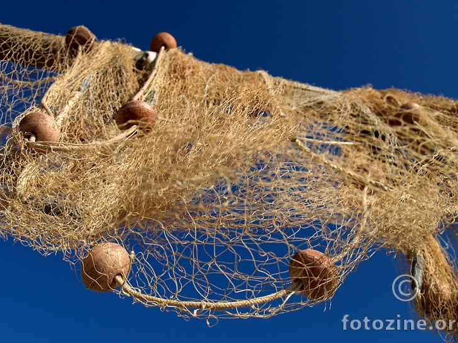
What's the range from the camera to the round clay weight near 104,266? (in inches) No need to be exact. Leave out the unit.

29

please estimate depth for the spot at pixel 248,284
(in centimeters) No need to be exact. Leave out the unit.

77

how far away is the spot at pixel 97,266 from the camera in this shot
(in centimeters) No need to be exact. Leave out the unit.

75

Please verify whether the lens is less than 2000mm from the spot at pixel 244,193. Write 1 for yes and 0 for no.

1

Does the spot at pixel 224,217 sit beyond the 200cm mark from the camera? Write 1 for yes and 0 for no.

0

